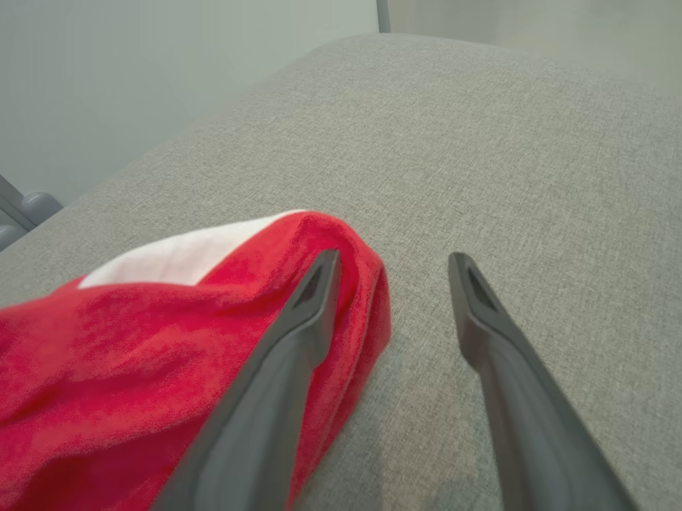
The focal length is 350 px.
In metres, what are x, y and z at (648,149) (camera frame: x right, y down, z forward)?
(0.210, -0.073, 0.208)

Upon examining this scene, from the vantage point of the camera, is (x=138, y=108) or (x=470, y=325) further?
(x=138, y=108)

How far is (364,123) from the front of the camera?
10.28 inches

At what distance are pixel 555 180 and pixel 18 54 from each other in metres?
0.600

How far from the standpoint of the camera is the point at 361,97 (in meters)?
0.290

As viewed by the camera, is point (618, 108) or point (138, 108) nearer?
point (618, 108)

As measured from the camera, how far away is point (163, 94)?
1.921 feet

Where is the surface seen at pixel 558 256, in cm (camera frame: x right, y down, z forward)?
(11.2, 0.1, 16.7)

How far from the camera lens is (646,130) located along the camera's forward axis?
0.719ft

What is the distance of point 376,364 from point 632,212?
6.81 inches

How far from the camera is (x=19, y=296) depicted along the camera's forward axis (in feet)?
0.692

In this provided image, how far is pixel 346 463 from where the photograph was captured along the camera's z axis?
126mm

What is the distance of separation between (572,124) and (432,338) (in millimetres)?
203

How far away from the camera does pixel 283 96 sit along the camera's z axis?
322 millimetres

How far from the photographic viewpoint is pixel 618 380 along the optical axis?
13.0cm

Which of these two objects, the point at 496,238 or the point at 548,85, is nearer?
the point at 496,238

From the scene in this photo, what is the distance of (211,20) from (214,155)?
1.566ft

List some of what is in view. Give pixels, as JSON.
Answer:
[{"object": "red cloth", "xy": [143, 341]}]
